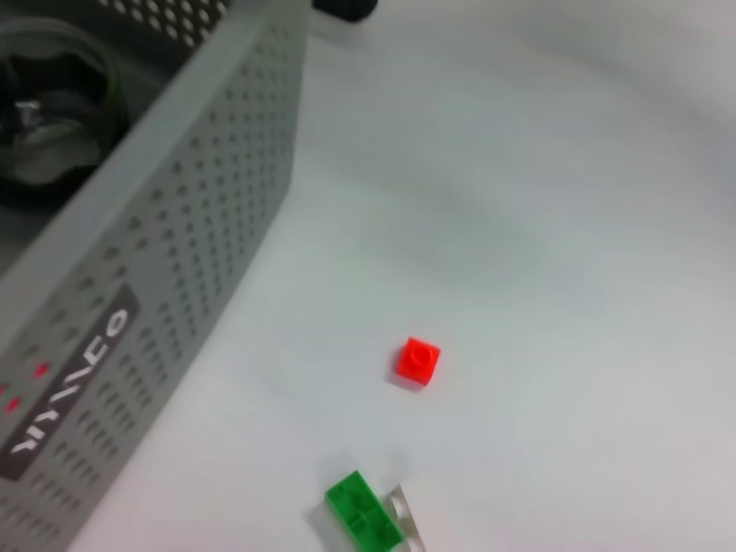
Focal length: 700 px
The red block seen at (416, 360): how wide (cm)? 1.7cm
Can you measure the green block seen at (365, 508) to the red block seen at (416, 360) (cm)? 6.6cm
